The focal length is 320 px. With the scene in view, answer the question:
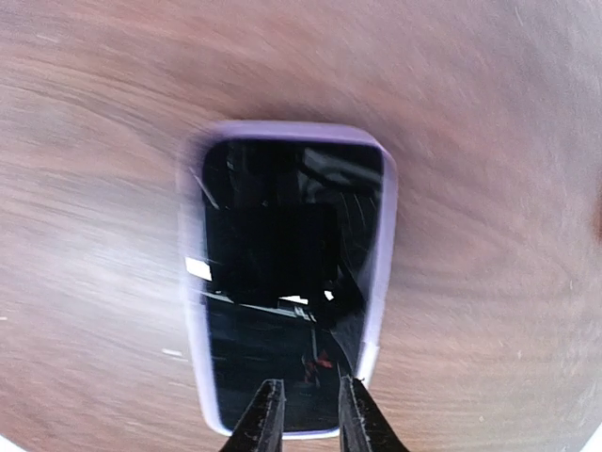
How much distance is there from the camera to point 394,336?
14.8 cm

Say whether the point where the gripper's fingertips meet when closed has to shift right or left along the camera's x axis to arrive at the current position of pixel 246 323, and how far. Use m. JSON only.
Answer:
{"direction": "left", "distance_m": 0.027}

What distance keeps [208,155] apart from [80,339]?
122 mm

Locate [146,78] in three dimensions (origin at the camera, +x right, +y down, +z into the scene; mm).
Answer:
(-67, -61, 113)

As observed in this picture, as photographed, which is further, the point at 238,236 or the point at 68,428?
the point at 68,428

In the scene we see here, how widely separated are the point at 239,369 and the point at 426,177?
121mm

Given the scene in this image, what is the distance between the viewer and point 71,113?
4.39 inches

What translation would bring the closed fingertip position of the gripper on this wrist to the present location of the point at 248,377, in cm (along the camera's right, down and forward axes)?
(-2.8, 1.6, 4.3)

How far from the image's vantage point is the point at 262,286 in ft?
0.419

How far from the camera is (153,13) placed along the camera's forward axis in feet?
0.350

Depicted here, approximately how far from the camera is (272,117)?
0.400 ft

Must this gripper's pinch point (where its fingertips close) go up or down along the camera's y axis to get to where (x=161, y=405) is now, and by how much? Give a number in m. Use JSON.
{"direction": "down", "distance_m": 0.047}

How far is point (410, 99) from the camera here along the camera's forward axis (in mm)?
125

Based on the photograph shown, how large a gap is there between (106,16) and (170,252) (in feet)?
0.374

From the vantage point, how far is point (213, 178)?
0.400 feet

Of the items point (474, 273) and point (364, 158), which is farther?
point (474, 273)

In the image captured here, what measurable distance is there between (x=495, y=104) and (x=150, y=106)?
157mm

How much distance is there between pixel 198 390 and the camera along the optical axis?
14.6 cm

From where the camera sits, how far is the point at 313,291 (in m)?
0.130

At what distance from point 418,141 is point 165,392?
0.178 m

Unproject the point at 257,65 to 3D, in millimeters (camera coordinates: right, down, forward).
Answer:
(-19, -64, 117)

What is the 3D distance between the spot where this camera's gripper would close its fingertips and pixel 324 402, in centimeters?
6.0

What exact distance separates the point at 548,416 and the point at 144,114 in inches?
14.31

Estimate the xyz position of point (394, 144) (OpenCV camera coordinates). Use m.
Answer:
(0.038, -0.033, 0.129)
